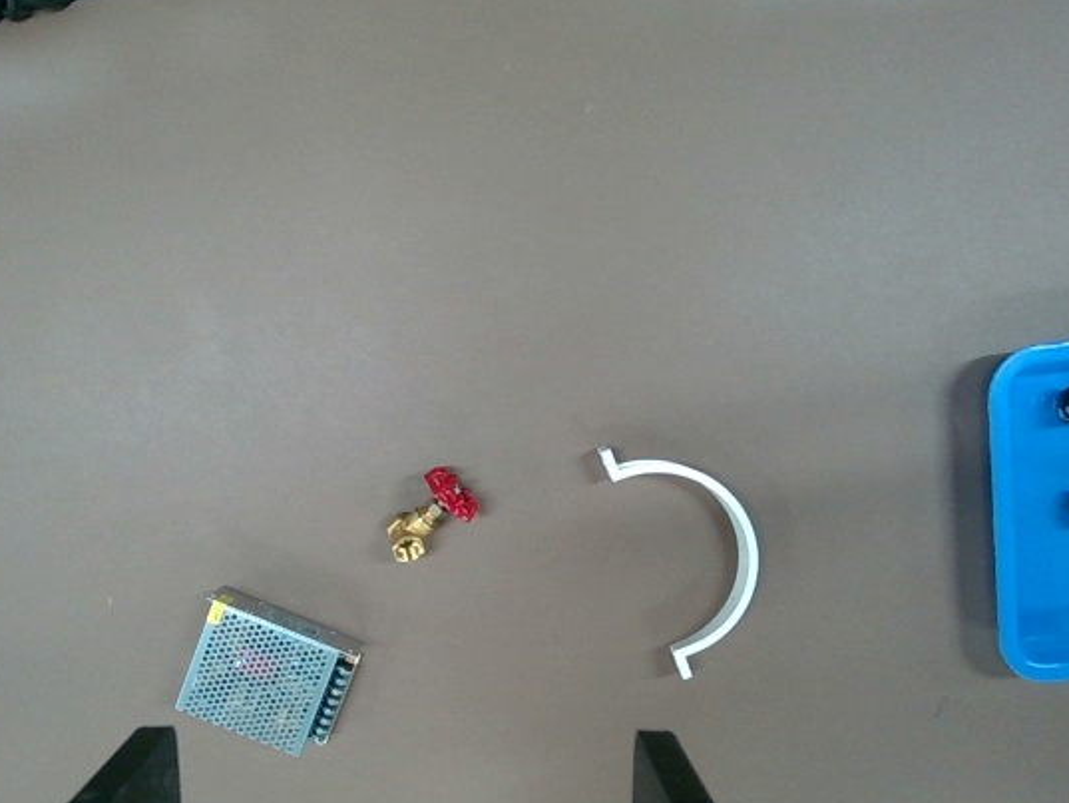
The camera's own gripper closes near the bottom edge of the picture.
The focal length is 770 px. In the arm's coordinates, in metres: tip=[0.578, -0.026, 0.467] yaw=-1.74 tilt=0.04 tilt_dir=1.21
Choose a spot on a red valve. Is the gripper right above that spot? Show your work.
Red valve: pixel (452, 493)
Where the gripper would land: (466, 515)
Gap right in the picture ≈ -0.011 m
Gap up in the picture ≈ 0.017 m
Picture right, in the arm's axes = (cos(yaw), sin(yaw)) = (cos(-1.74), sin(-1.74)) = (-0.168, -0.986)
Picture up, in the arm's axes = (-sin(yaw), cos(yaw)) = (0.986, -0.168)
Move = gap right × picture right + gap up × picture up = -0.011 × (-0.168, -0.986) + 0.017 × (0.986, -0.168) = (0.019, 0.008) m
New position = tip + move = (0.578, -0.026) + (0.019, 0.008) = (0.597, -0.018) m
Length of the move = √(0.019² + 0.008²) = 0.021 m
Lined up (within 0.02 m)? 0.021 ≥ 0.02, so no
